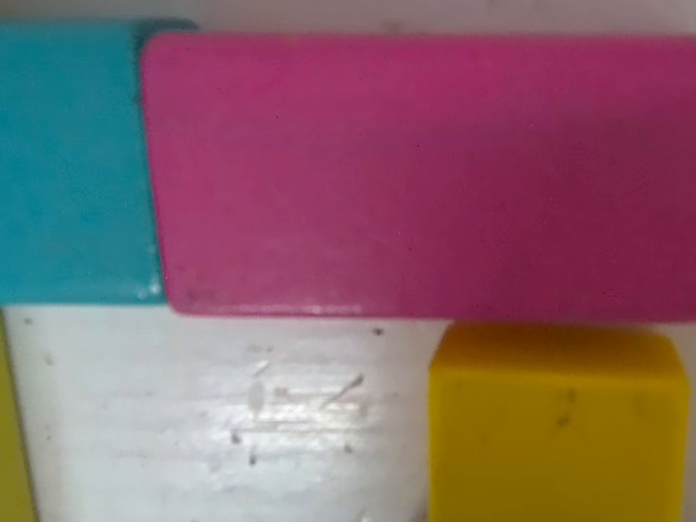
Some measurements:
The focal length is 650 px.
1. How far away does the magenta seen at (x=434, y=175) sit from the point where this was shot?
The camera sees the magenta seen at (x=434, y=175) at a depth of 0.068 metres.
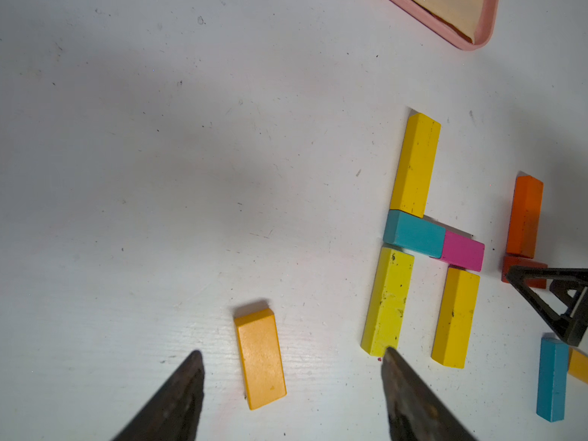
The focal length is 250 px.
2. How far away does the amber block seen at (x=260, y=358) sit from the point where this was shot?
The camera sees the amber block seen at (x=260, y=358) at a depth of 0.184 metres.
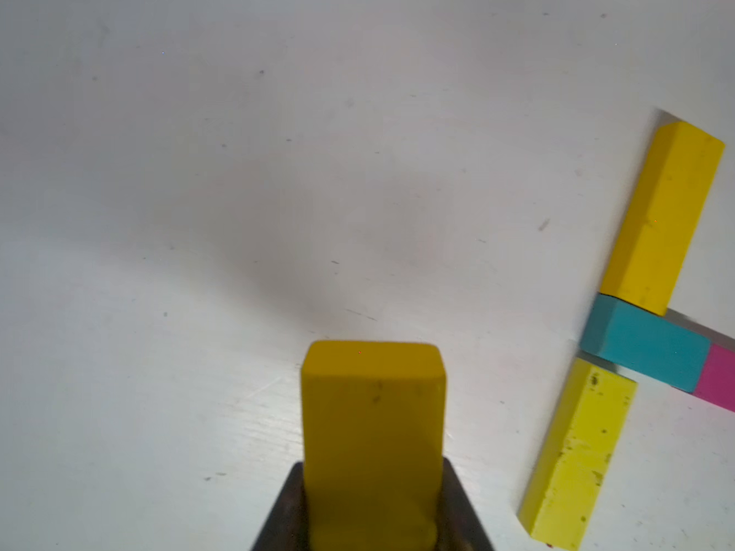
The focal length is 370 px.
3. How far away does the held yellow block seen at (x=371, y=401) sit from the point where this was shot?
The camera sees the held yellow block seen at (x=371, y=401) at a depth of 0.075 metres.
